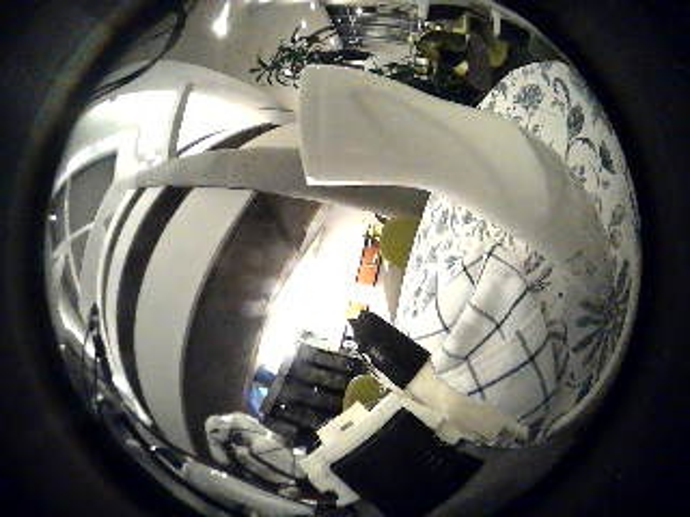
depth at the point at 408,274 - 0.68 m
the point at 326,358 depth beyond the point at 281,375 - 0.63 m
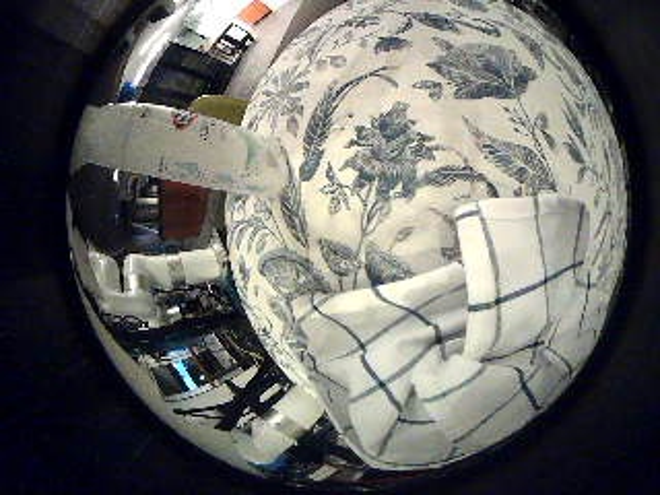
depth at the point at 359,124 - 0.13 m
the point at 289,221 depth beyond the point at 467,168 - 0.07 m
